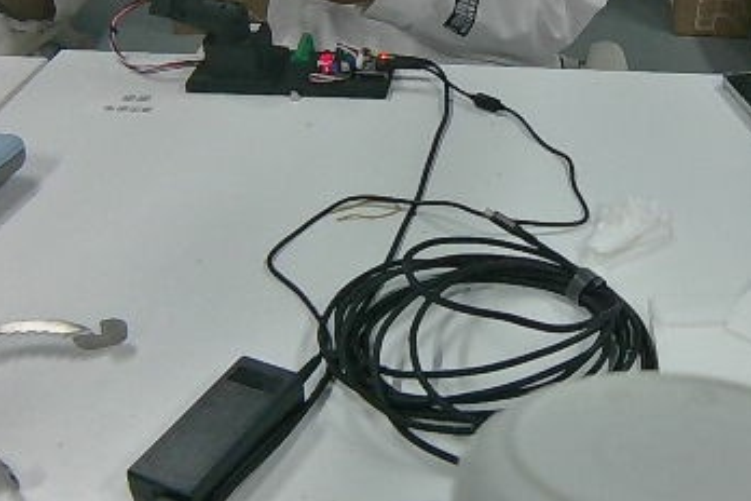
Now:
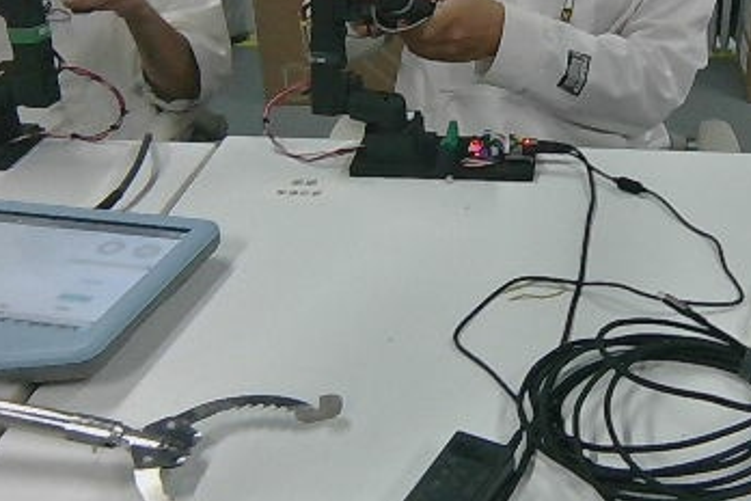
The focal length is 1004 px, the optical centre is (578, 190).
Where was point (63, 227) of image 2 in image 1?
out of view
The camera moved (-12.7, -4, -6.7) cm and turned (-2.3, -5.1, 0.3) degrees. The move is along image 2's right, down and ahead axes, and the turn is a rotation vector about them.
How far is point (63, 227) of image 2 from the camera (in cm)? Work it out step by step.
Same point in image 1: out of view, so can't triangulate
Depth ≈ 86.5 cm
